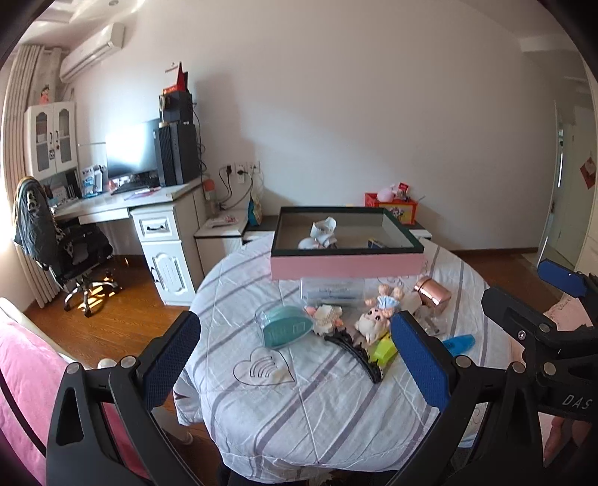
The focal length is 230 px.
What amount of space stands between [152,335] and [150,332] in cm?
2.9

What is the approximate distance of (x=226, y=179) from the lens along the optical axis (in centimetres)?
151.4

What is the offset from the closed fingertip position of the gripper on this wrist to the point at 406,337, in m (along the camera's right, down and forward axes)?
(0.051, 0.006, -0.042)

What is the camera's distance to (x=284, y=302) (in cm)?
34.8

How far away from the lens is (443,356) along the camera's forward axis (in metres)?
0.066

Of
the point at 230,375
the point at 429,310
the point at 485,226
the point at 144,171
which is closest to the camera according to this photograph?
the point at 230,375

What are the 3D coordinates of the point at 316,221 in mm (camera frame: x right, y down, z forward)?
(58, -65, 602)

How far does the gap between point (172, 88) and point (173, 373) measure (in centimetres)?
153.4

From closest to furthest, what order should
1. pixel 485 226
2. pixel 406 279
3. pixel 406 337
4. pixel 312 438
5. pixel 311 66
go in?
pixel 406 337, pixel 312 438, pixel 406 279, pixel 311 66, pixel 485 226

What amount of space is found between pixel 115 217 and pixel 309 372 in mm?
1387

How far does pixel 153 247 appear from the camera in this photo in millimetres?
1153

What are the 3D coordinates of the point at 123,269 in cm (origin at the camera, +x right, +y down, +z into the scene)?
(-163.2, 22.3, 175.9)

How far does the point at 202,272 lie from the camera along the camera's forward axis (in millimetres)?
1413

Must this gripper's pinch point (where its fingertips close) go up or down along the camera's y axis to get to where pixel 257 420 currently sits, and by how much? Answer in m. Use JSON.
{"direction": "down", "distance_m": 0.140}

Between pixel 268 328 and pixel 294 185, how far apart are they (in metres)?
1.403

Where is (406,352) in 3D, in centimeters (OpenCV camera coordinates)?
(5.0, 4.8, 8.6)

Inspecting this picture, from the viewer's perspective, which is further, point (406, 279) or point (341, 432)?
point (406, 279)

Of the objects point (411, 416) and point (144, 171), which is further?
point (144, 171)

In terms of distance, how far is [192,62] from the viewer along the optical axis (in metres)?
1.138

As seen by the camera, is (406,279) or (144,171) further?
(144,171)

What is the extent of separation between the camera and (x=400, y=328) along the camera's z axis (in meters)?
0.095

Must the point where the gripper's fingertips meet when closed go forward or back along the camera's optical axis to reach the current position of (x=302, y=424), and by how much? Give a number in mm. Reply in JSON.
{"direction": "forward", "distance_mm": 45}

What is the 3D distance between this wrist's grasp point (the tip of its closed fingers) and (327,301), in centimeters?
18.4

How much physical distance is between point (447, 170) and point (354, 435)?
194.1 centimetres

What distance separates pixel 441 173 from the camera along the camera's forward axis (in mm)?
1493

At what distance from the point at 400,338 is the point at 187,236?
130.3cm

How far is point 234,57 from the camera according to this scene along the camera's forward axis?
3.779ft
